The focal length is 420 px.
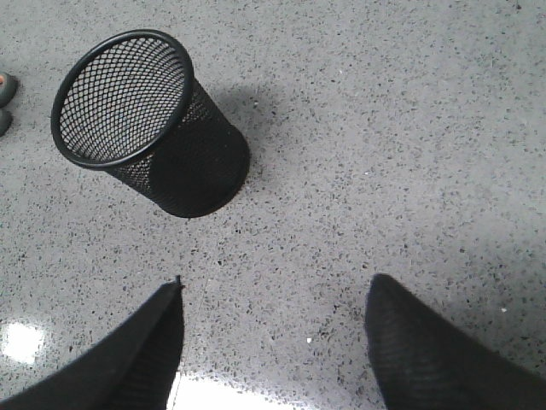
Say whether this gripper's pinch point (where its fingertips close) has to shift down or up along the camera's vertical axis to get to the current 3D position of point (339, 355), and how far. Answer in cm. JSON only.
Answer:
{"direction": "down", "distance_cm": 6.0}

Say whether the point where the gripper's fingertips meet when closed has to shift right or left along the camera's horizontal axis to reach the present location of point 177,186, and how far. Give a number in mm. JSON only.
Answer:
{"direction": "left", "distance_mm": 63}

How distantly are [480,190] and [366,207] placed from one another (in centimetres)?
6.7

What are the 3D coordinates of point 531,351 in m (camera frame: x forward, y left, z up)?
(0.215, -0.130, -0.079)

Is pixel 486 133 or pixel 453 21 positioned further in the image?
pixel 453 21

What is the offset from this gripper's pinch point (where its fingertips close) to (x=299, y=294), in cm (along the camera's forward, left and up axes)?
(14.4, -1.4, -2.9)

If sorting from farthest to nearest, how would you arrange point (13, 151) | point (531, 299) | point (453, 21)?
point (13, 151), point (453, 21), point (531, 299)

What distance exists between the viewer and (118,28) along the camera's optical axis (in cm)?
40.6

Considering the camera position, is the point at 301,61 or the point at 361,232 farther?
the point at 301,61

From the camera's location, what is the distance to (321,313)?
0.25 meters

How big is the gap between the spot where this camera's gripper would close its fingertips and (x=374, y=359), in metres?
0.03

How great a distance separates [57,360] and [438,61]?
337mm

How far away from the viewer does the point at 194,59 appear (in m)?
0.36

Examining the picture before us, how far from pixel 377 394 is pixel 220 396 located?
93mm

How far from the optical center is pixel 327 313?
0.828ft

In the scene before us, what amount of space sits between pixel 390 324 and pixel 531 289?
0.562 feet

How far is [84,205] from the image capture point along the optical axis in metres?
0.34

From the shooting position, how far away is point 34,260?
1.091 feet

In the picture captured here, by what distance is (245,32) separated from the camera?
1.166 ft

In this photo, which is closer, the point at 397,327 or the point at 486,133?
the point at 397,327

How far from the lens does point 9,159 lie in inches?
15.11

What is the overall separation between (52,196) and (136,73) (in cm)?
14.8

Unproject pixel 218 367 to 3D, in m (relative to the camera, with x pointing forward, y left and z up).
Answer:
(0.260, 0.035, -0.106)

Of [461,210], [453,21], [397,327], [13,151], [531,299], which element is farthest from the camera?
[13,151]

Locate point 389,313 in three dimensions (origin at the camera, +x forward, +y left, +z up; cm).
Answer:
(9.6, -2.6, -2.7)

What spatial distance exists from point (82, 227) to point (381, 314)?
0.952ft

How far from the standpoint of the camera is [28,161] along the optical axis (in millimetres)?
376
